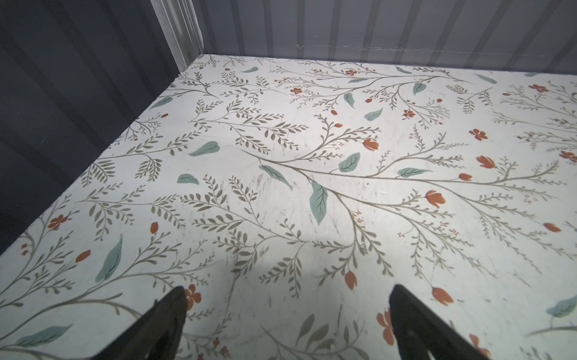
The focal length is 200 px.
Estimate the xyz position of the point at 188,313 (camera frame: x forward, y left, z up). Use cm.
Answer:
(13.0, 6.3, -8.0)

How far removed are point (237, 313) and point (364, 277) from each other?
3.39 inches

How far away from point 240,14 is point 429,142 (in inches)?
13.86

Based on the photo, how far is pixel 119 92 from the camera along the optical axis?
0.29m

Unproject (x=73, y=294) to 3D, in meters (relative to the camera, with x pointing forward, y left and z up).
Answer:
(0.138, 0.146, -0.073)

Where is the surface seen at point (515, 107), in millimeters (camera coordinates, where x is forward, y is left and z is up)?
(245, -271, 82)

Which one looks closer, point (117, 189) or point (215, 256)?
point (215, 256)

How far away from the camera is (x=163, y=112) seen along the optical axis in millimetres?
260

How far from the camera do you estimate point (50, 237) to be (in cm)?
16.3

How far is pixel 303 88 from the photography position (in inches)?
11.18

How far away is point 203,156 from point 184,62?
11.14 inches

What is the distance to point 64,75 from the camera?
0.23 meters

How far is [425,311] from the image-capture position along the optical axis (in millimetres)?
76

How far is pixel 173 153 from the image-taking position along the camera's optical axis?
0.708ft

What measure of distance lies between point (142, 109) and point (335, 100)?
299 millimetres

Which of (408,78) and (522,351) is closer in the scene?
(522,351)

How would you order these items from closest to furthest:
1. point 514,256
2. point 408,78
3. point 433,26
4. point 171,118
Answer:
1. point 514,256
2. point 171,118
3. point 408,78
4. point 433,26

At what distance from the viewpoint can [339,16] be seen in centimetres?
32.8

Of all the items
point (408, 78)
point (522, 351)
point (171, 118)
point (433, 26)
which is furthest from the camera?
point (433, 26)

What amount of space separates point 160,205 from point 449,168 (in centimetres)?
26.5

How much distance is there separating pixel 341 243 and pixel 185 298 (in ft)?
0.35

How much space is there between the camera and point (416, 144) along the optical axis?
212 mm

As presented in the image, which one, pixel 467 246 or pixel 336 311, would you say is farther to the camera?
pixel 467 246
